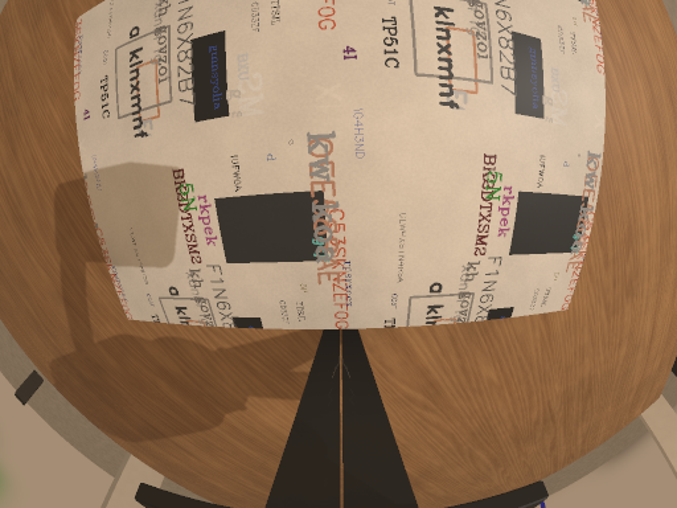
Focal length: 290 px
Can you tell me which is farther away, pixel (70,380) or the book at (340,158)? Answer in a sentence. In this photo, of pixel (70,380) and the book at (340,158), the more distant one is pixel (70,380).
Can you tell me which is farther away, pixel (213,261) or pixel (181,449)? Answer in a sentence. In this photo, of pixel (213,261) and pixel (181,449), the more distant one is pixel (181,449).
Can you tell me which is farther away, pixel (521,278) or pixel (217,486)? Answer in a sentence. In this photo, of pixel (521,278) and pixel (217,486), the more distant one is pixel (217,486).
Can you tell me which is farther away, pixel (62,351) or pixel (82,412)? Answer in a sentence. In this photo, of pixel (62,351) and pixel (82,412), the more distant one is pixel (82,412).
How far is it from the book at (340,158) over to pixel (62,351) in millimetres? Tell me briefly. The distance from the book at (340,158) to pixel (62,351) is 262mm.
